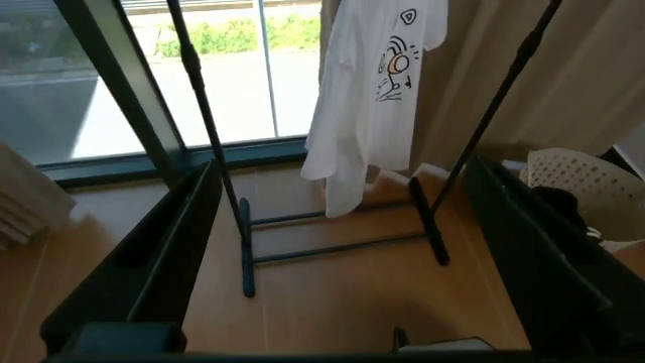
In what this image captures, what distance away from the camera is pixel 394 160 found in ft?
3.421
